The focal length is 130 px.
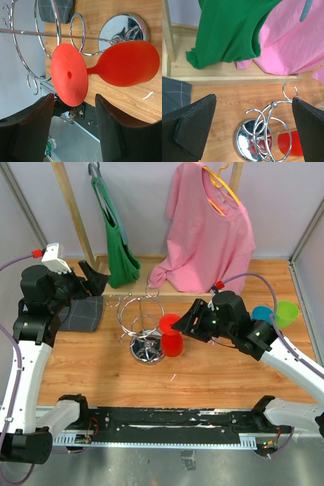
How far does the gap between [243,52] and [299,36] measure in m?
0.30

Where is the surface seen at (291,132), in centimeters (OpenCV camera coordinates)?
(14.6, 15.6, 38.2)

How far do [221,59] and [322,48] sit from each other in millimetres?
367

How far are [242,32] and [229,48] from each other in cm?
8.5

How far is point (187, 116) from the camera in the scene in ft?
0.30

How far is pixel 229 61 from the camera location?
0.45 meters

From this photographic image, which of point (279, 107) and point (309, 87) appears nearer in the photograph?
point (279, 107)

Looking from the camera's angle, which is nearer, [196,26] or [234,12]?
[234,12]

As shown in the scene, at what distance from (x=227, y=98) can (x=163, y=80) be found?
21.2cm

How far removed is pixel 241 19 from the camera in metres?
0.27

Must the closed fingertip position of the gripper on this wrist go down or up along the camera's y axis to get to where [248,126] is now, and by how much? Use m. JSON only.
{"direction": "down", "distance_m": 0.142}

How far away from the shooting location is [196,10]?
0.53 meters

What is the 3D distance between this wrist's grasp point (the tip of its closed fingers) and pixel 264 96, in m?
0.42

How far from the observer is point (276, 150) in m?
0.48

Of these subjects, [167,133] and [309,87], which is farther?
[309,87]

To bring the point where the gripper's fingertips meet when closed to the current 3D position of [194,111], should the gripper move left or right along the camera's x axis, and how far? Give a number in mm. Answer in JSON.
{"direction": "left", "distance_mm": 48}

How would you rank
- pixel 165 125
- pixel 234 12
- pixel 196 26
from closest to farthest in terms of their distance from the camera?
1. pixel 165 125
2. pixel 234 12
3. pixel 196 26

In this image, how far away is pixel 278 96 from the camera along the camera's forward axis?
0.59 meters

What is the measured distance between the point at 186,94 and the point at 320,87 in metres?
0.67

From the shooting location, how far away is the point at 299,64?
1.835 feet

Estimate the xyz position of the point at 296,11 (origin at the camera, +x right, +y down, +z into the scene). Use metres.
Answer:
(0.193, -0.248, 0.458)

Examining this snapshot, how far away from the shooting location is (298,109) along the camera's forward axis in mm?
122

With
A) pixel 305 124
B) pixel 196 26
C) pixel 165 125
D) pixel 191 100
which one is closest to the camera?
pixel 165 125

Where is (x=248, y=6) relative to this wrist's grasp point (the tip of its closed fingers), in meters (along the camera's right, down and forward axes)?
(0.000, -0.160, 0.097)

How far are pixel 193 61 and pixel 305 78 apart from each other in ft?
1.85

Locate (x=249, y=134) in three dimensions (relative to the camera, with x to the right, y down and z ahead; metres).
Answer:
(0.022, 0.172, 0.420)

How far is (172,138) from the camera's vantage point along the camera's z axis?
0.249 feet
